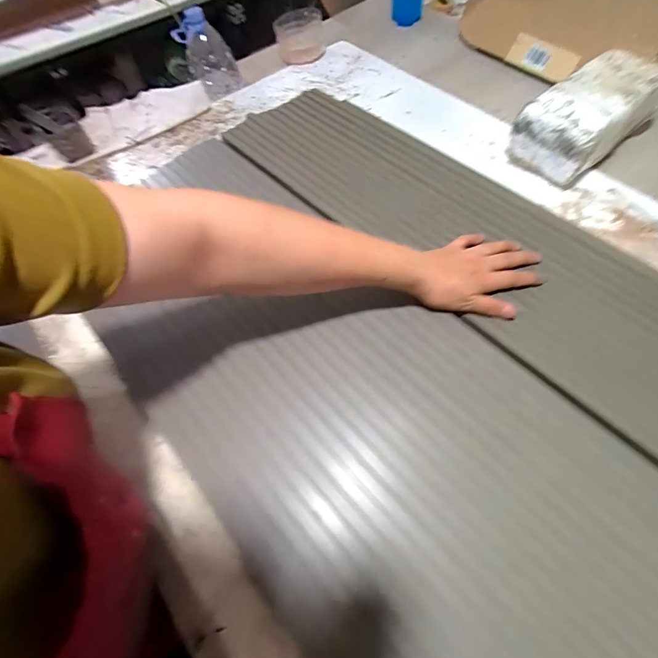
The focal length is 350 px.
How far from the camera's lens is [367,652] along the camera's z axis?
0.253m

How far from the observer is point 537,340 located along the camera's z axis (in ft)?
1.171

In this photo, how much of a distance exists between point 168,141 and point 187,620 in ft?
2.557

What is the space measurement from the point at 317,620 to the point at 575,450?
0.863 ft

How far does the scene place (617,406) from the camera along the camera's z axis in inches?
12.47

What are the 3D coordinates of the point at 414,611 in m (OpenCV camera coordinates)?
(0.066, 0.216, 0.260)

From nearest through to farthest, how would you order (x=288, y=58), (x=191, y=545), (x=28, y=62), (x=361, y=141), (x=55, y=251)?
1. (x=55, y=251)
2. (x=191, y=545)
3. (x=361, y=141)
4. (x=288, y=58)
5. (x=28, y=62)

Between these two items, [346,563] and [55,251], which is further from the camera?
[346,563]

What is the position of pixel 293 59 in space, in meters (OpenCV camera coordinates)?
(-0.084, -0.665, 0.861)

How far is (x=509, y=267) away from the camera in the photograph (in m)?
0.388

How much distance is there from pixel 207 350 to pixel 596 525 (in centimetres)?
39.8

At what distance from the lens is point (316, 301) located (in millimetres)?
404

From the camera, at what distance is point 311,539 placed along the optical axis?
29.0 cm

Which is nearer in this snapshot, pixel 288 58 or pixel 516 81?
pixel 516 81

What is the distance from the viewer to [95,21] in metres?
1.235

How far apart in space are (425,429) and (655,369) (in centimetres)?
25.0

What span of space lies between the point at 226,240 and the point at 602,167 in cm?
65.5

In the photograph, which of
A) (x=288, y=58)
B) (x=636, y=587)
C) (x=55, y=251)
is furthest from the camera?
(x=288, y=58)

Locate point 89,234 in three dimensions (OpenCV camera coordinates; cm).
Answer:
(-13.5, -5.4, 20.4)

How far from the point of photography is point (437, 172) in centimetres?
50.4

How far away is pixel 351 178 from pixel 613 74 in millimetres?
421

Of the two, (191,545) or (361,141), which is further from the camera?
(361,141)

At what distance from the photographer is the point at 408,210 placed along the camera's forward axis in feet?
1.540
